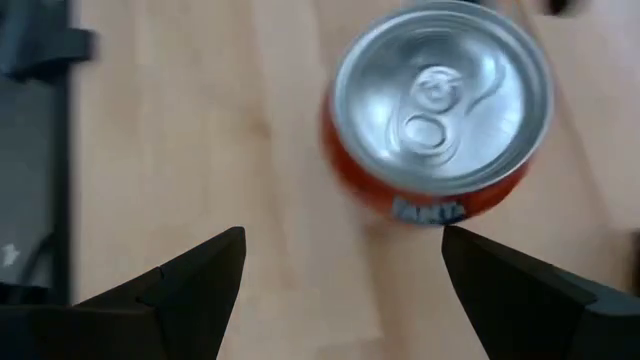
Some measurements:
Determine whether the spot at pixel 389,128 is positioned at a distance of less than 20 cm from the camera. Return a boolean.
true

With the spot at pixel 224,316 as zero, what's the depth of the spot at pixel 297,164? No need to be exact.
About 12 cm.

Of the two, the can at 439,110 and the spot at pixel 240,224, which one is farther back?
It would be the spot at pixel 240,224.

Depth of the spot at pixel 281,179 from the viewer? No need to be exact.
It's 21 cm away.

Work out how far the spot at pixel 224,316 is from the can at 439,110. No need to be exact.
approx 8 cm

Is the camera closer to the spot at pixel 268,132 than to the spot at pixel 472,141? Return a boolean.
false

